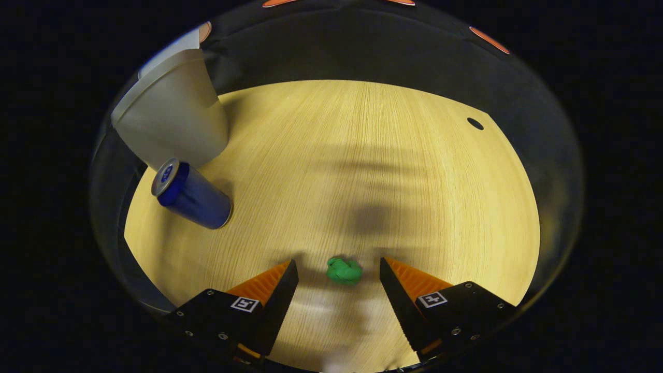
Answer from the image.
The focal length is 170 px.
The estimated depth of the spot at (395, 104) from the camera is 11.6 inches.
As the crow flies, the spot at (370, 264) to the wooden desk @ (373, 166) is 5.4 inches.
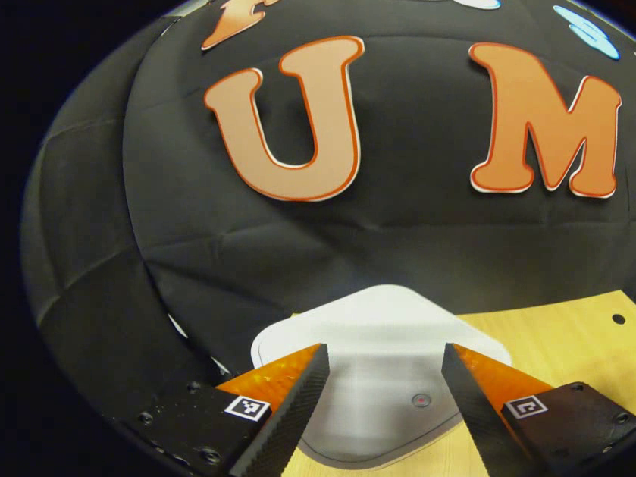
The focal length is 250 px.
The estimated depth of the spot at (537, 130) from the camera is 8.5 inches.
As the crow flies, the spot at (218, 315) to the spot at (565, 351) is 36.6 inches.
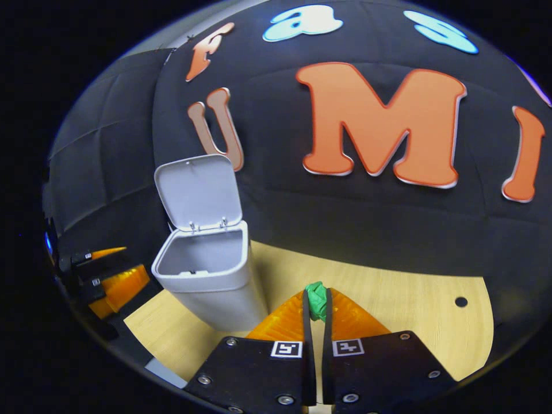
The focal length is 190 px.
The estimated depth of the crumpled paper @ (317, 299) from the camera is 4.6 inches.
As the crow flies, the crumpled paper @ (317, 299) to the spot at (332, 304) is 0.6 inches.
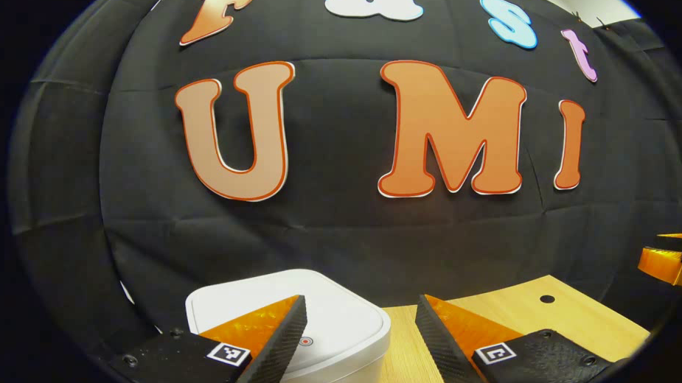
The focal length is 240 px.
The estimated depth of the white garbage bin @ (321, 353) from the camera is 7.2 inches.
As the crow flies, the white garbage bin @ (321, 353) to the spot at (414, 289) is 17.5 inches.
